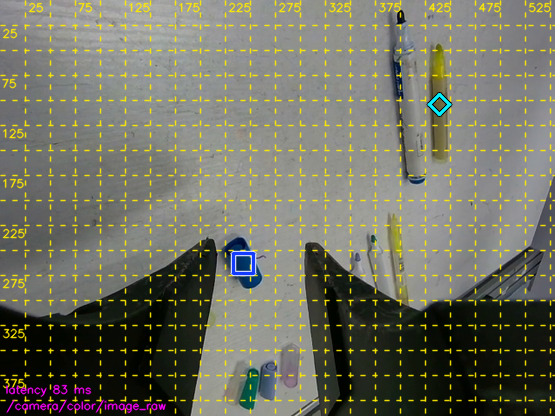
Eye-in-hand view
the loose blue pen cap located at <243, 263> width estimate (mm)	15
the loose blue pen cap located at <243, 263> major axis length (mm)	33
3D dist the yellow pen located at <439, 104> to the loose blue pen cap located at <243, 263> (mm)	212
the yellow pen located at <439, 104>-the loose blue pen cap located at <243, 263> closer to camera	loose blue pen cap
